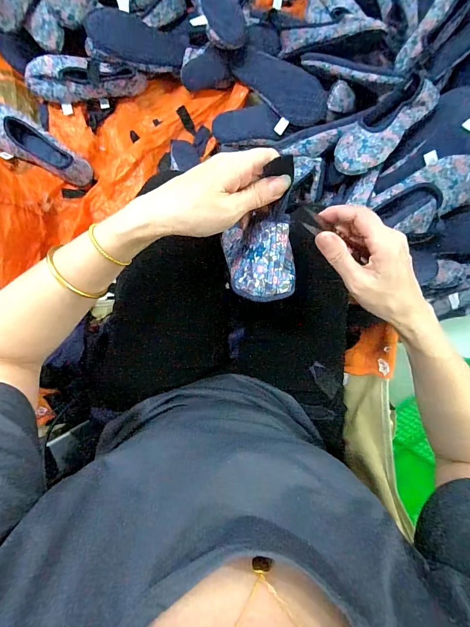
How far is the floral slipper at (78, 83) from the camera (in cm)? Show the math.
Edges: (24, 80), (147, 80)
Real size across the line of sight ~ 28.6 cm
Size in pixels = 147 - 24 = 123 px
Focal length ~ 320 px
Distance from the camera = focal length * real size / size in pixels = 320 * 28.6 / 123 = 74.4 cm
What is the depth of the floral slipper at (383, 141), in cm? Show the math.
Edges: (334, 165), (439, 96)
Real size across the line of sight ~ 27.1 cm
Size in pixels = sqrt((439 - 334)**2 + (165 - 96)**2) = 126 px
Distance from the camera = focal length * real size / size in pixels = 320 * 27.1 / 126 = 68.8 cm
